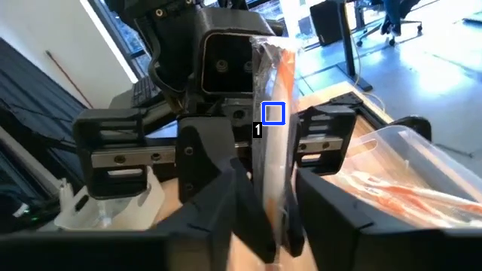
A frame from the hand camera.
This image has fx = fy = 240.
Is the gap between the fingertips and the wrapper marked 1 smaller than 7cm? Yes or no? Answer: Yes
